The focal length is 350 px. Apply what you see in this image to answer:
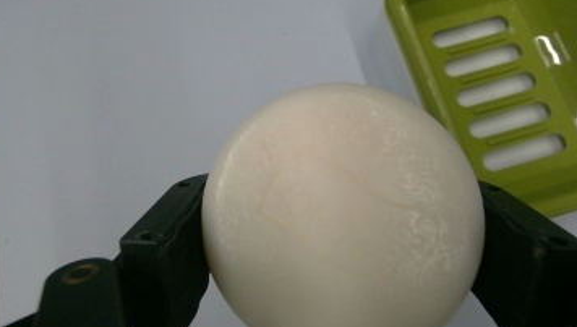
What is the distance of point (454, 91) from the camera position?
0.176 metres

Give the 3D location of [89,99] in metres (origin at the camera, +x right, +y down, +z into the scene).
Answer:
(-0.111, -0.036, 0.200)

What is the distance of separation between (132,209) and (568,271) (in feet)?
0.584

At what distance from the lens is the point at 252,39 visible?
8.00 inches

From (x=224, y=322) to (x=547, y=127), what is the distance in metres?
0.183

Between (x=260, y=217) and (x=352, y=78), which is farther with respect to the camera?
(x=352, y=78)

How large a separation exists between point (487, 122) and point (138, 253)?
0.562ft

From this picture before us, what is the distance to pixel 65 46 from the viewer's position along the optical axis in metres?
0.210

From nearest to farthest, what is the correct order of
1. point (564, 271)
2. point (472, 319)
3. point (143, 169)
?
point (564, 271) < point (472, 319) < point (143, 169)

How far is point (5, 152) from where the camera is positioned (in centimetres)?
19.4

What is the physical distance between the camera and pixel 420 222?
68 millimetres

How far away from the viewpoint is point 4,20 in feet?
0.712

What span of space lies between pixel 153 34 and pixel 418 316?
0.672 feet

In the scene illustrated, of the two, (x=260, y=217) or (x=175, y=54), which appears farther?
(x=175, y=54)

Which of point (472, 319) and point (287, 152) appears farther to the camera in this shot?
point (472, 319)

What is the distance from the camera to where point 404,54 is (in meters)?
0.161

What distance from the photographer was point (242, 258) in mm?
71

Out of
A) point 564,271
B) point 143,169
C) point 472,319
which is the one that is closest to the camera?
point 564,271

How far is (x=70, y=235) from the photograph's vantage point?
7.13 inches

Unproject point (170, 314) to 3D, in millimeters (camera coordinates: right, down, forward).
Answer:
(-22, 28, 66)

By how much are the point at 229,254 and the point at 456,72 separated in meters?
0.161

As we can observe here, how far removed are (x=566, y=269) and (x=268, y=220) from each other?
0.055 m

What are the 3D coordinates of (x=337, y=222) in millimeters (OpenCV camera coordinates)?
(10, 12, 69)
